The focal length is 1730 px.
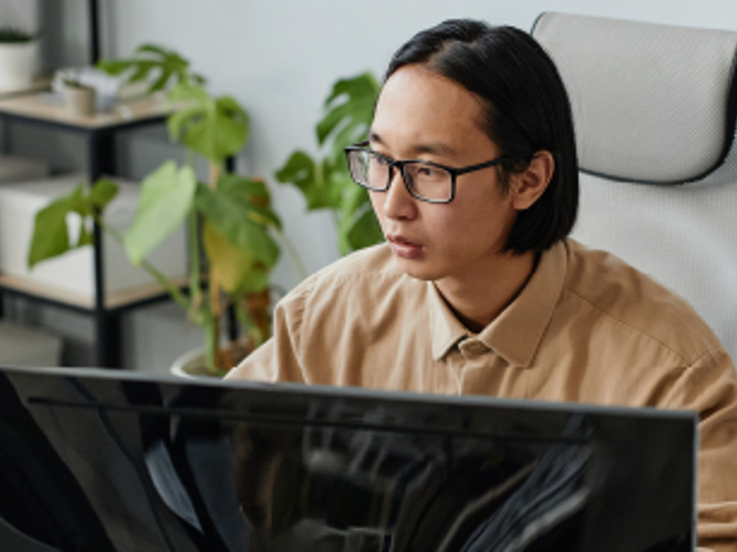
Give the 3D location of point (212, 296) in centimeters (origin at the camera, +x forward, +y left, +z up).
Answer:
(292, 26, -3)

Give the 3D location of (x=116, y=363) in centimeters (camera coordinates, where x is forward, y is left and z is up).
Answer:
(317, 46, -16)

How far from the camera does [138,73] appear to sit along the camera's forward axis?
2.84m

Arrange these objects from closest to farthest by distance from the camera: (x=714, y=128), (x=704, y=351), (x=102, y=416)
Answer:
(x=102, y=416) < (x=704, y=351) < (x=714, y=128)

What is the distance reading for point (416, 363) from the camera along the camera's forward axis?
1326 millimetres

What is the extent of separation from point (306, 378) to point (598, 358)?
0.25m

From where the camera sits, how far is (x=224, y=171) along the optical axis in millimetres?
3069

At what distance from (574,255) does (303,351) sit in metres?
0.24

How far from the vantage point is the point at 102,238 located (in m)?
2.98

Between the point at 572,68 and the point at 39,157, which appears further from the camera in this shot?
the point at 39,157

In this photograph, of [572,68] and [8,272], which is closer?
[572,68]

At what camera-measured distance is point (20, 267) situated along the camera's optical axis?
10.4 ft

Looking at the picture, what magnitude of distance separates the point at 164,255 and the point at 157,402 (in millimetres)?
2349

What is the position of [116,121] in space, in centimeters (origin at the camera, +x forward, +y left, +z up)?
(292, 42, 26)

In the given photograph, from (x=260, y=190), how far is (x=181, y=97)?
205 mm

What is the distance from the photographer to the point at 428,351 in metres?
1.32

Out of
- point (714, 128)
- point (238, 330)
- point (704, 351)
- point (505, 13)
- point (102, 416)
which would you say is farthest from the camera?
point (238, 330)

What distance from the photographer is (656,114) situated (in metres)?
1.56

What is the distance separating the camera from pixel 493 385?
1.28m

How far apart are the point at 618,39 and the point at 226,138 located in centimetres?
129

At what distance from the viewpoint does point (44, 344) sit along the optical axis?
337cm

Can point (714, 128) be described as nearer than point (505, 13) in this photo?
Yes

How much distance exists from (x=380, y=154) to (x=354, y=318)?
21 cm
